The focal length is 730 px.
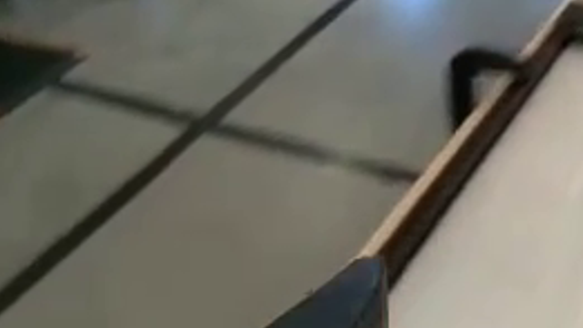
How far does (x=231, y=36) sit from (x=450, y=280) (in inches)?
91.30

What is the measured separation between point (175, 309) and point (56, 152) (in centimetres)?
86.3

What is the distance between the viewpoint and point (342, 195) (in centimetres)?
195.5

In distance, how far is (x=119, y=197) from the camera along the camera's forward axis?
216.3 centimetres

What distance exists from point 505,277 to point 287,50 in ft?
7.019

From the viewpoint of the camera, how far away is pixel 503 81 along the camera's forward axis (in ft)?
2.518

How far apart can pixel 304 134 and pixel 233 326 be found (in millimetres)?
716

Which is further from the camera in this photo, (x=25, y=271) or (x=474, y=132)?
(x=25, y=271)

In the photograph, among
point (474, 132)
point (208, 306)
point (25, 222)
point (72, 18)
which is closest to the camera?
point (474, 132)

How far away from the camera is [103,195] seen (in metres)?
2.186

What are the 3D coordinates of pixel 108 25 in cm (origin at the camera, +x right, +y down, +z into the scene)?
(-70.7, -55.1, 306.2)

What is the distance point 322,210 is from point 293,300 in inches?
12.01

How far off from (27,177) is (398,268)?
1.946 metres

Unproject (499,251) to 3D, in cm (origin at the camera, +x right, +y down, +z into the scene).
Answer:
(17.5, 7.4, 59.0)

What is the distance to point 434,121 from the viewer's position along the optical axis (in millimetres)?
2123

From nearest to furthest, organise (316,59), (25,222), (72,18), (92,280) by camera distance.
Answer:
(92,280) < (25,222) < (316,59) < (72,18)

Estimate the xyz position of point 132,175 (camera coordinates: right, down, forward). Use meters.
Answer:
(-0.448, 0.033, 2.235)

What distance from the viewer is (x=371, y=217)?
1.858 metres

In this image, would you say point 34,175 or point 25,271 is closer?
point 25,271

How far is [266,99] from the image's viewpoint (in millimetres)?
2410

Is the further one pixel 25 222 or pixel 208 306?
pixel 25 222

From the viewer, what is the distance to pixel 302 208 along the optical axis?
1.950 m

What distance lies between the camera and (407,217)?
24.68 inches
